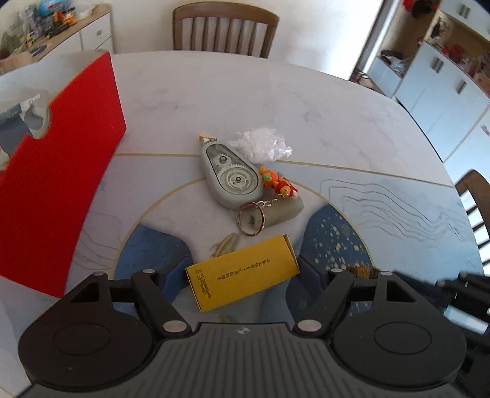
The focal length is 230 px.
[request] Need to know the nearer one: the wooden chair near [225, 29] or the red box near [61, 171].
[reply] The red box.
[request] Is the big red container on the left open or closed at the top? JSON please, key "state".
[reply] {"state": "open"}
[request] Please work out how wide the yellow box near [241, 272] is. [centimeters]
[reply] 2.9 centimetres.
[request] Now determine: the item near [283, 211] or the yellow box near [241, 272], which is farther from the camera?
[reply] The item near [283, 211].
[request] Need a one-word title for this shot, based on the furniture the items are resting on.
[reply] Table
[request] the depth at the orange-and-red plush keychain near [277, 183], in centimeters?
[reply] 20.0 centimetres.
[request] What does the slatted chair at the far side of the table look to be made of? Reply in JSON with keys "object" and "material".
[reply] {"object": "chair", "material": "wood"}
